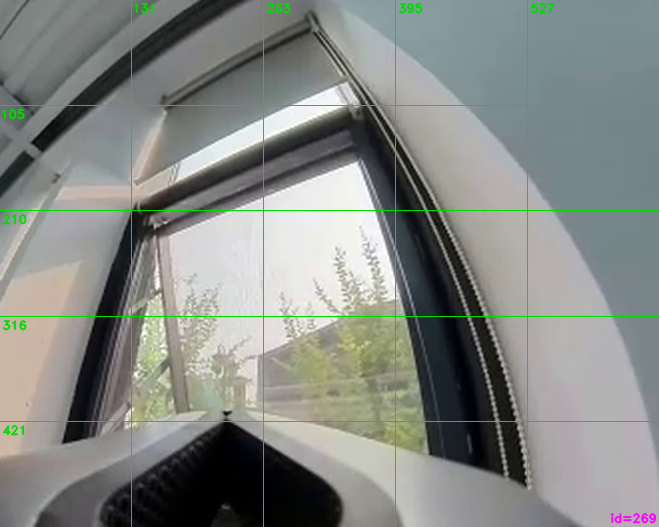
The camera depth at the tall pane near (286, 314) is 76 centimeters.
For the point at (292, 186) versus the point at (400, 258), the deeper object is the point at (292, 186).
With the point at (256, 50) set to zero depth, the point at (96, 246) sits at -44 centimeters.
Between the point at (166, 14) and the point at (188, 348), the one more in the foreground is the point at (188, 348).
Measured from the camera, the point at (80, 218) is 59 centimeters away.
